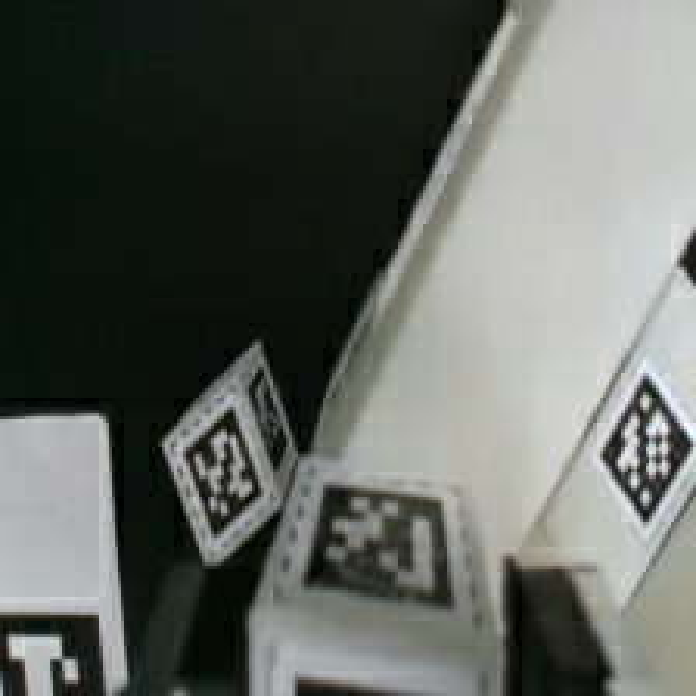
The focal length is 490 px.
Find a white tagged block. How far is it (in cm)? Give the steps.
Pixel: (371, 582)
Edges: (265, 576), (483, 576)
Size in pixels = 483 - 265 = 218 px
Physical size ≈ 2.7 cm
Depth = focal length * physical size / size in pixels = 490 * 2.7 / 218 = 6.1 cm
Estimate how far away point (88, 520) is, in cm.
20.4
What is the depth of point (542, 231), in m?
0.078
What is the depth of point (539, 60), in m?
0.075
